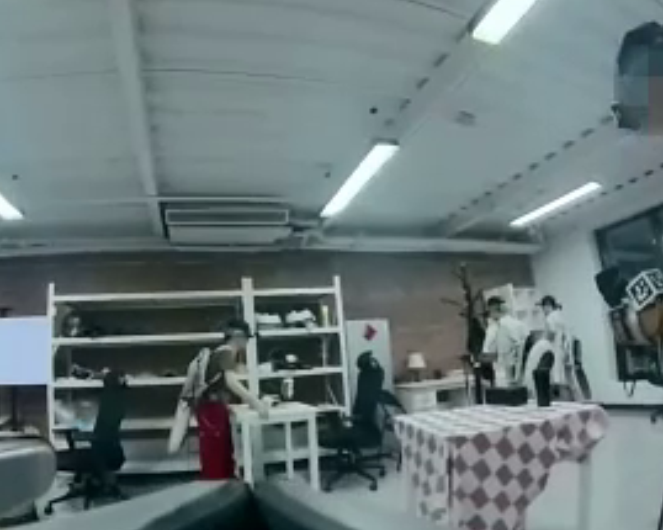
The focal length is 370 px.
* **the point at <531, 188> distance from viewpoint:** 397 centimeters
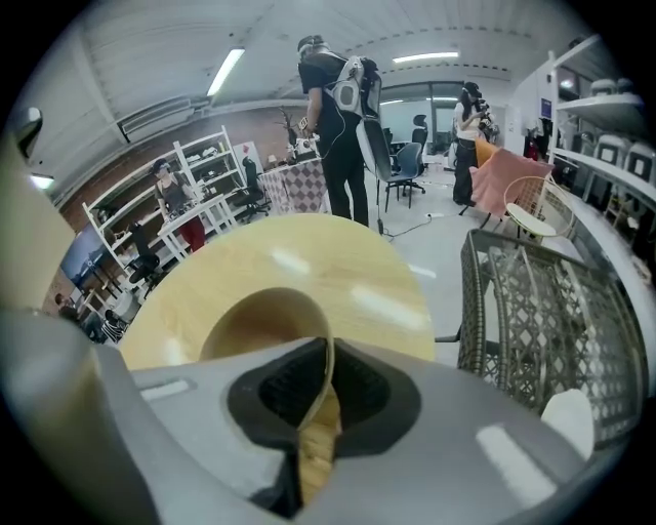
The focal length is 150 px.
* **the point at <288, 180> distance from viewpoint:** 119 centimeters
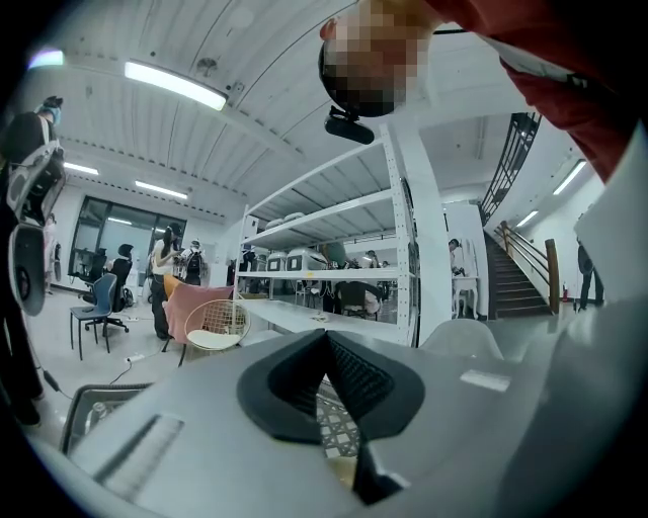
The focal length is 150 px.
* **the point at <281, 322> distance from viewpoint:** 115 centimeters
